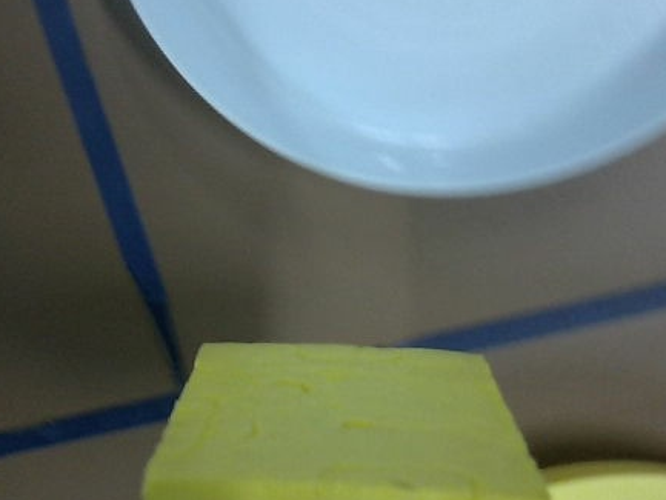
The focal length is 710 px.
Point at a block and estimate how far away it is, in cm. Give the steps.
Pixel: (336, 488)
Edge pixels: (143, 486), (545, 486)
Span in the image = 545 - 143 = 402 px
Physical span ~ 6.1 cm
Distance from the camera = focal length * physical span / span in the image = 710 * 6.1 / 402 = 10.8 cm
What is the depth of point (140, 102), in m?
0.216
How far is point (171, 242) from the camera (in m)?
0.230
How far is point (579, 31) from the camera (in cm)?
20.0
